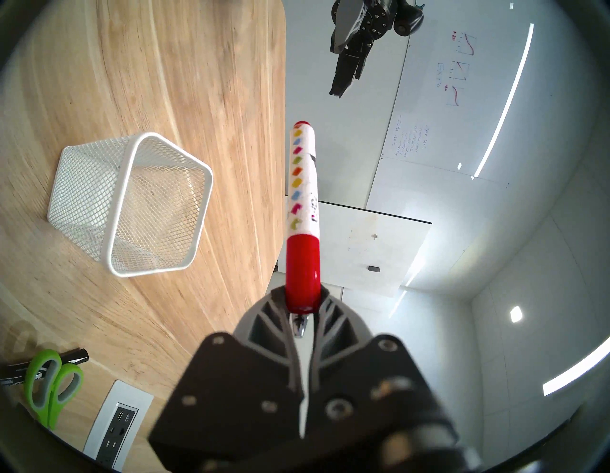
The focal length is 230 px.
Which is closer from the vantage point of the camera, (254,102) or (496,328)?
(254,102)

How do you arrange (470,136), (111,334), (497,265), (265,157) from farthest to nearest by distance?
1. (497,265)
2. (470,136)
3. (265,157)
4. (111,334)

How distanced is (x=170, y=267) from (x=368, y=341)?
0.578ft

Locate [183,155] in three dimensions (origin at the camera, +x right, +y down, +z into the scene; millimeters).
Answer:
(-94, -59, 175)

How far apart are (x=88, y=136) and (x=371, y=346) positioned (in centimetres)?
27.6

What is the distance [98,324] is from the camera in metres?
0.223

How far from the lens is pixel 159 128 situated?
266 millimetres

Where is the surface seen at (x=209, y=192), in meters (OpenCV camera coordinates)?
(-0.090, -0.037, 0.219)

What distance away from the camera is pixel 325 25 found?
4.803ft

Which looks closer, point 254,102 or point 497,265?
point 254,102

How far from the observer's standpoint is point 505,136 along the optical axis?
5.250 ft

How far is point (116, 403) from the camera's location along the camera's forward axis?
0.814 ft

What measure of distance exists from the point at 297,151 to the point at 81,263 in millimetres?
240

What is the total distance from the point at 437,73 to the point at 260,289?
1.897 metres

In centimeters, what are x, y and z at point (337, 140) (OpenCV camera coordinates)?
(30.7, -80.3, 203.0)

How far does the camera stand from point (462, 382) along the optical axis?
7.107ft

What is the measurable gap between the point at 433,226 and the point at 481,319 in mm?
1470

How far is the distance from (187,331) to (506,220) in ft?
9.271

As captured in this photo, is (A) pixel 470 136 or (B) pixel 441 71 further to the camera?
(A) pixel 470 136

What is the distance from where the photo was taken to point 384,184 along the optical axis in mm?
2195

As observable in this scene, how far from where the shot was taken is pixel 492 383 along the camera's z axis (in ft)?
6.534

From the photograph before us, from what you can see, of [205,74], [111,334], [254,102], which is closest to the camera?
[111,334]

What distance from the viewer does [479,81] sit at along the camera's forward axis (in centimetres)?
142.7
